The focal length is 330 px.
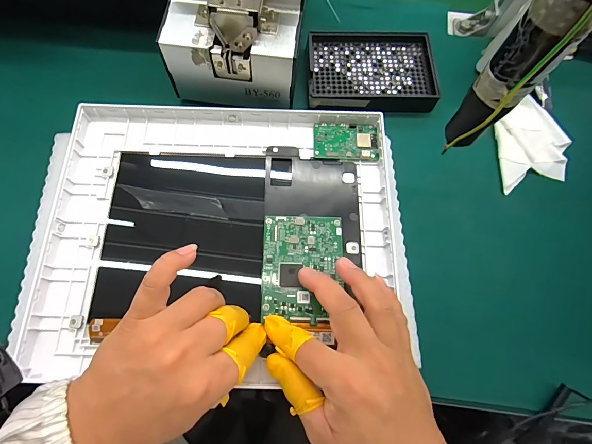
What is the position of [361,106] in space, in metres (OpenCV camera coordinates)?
(0.069, -0.124, 0.361)

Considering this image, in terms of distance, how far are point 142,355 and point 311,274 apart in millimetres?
129

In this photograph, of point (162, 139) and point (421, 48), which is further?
point (421, 48)

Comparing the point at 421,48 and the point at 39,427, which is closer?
the point at 39,427

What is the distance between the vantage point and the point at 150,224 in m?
1.840

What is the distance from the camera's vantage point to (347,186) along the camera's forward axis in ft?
1.056

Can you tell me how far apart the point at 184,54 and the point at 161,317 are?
0.234 m

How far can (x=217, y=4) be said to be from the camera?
0.274 metres

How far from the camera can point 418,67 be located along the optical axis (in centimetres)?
38.2

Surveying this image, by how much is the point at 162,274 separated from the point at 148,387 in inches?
2.53

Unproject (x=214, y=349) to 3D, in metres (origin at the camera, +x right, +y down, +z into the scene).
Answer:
(-0.052, 0.081, 0.206)

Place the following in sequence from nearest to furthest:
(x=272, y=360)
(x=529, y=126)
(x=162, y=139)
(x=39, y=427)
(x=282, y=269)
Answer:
(x=39, y=427) < (x=272, y=360) < (x=282, y=269) < (x=162, y=139) < (x=529, y=126)

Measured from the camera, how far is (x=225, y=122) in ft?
1.113

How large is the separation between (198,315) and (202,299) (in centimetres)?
1.1

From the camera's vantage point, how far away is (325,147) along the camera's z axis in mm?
335

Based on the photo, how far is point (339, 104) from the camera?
35.5 cm

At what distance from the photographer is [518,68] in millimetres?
204

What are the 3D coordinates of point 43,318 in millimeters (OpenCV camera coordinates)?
(-215, 81, 268)

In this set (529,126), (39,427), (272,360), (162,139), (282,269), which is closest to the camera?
(39,427)

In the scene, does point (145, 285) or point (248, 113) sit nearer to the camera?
point (145, 285)

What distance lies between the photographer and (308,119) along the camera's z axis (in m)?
0.341

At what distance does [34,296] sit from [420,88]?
1.385ft

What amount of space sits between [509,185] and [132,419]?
0.382 meters
